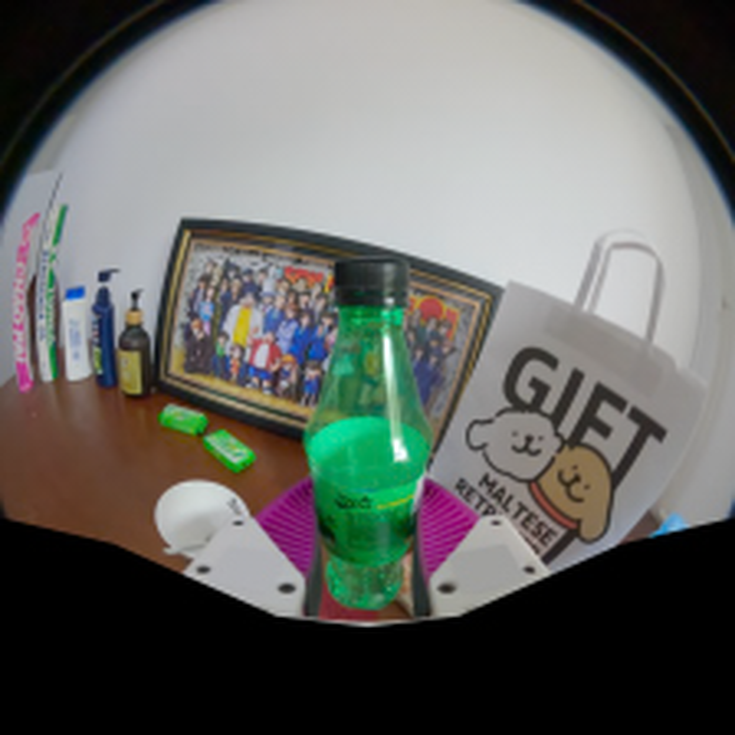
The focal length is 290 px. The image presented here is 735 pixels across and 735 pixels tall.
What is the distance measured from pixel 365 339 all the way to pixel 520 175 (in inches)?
23.96

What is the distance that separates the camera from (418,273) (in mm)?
446

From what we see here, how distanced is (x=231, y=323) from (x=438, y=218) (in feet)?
1.387

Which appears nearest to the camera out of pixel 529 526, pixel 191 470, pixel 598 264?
pixel 598 264

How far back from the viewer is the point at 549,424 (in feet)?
0.892

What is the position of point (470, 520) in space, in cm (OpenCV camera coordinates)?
(4.1, 6.2, 9.8)

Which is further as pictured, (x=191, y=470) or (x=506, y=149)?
(x=506, y=149)

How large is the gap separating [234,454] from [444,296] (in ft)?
1.385

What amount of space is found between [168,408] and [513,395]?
1.777 ft

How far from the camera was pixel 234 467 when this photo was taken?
369mm

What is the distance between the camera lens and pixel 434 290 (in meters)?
0.464

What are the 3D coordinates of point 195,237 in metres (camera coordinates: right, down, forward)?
(-0.328, -0.244, 0.430)

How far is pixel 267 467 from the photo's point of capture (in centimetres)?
40.8

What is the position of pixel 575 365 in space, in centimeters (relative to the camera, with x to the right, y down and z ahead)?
(22.4, -0.1, 25.0)

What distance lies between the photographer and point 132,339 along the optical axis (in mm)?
390

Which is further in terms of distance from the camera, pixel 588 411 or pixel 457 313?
pixel 457 313

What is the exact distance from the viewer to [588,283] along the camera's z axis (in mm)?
230

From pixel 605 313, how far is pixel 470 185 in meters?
0.456

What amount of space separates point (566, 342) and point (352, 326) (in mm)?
279

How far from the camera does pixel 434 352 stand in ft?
1.592

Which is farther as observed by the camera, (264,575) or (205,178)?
(205,178)

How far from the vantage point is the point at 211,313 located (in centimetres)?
46.7

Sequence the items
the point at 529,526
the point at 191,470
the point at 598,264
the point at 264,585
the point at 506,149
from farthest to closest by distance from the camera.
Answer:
1. the point at 506,149
2. the point at 191,470
3. the point at 529,526
4. the point at 598,264
5. the point at 264,585
